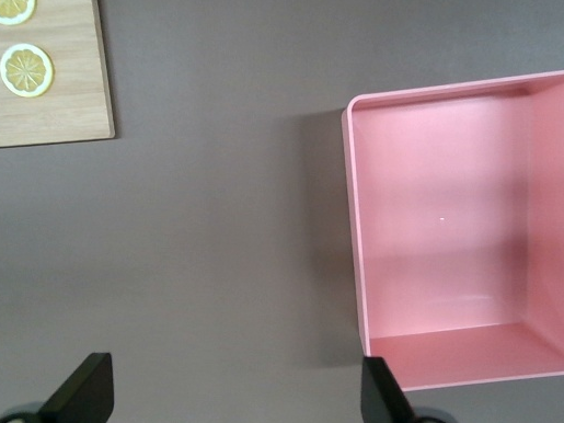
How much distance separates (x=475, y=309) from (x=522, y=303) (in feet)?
0.201

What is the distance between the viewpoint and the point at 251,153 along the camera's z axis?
511 mm

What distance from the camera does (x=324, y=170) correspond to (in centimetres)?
51.7

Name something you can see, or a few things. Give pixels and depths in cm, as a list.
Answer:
- board (25,126): 48.6 cm
- bin (562,219): 47.8 cm

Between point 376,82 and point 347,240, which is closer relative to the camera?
point 376,82

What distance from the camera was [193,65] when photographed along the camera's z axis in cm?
48.8

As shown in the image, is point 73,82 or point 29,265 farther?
point 29,265

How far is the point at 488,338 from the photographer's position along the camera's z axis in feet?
1.765

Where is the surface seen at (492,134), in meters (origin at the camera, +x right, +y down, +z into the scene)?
(0.251, -0.092, 0.511)

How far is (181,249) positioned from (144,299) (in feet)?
0.283

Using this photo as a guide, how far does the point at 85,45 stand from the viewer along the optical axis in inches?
18.42

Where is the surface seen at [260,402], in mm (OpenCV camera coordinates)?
(-30, 264, 583)

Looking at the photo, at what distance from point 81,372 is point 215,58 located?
1.387 ft

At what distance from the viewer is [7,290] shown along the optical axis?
1.778 ft

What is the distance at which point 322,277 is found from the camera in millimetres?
546

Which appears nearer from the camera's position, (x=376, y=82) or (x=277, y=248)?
(x=376, y=82)

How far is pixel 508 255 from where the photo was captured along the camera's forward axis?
1.783ft

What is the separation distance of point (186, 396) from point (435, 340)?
1.119 ft
